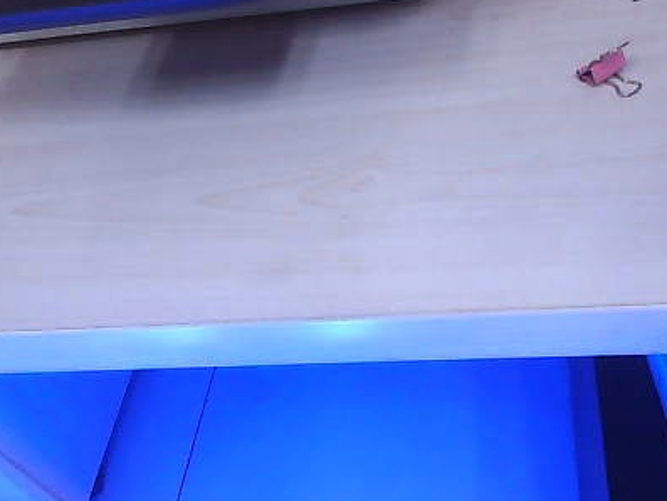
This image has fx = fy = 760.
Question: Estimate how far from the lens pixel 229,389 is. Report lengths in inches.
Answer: 42.2

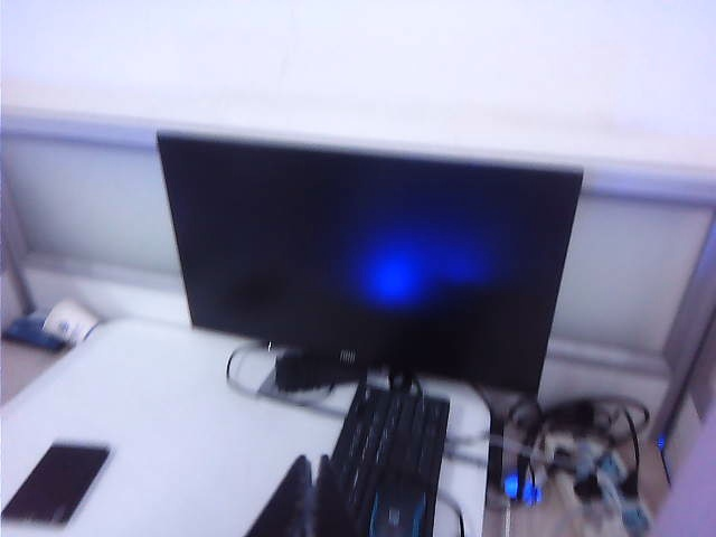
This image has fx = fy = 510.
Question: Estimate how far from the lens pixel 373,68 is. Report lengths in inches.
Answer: 27.8

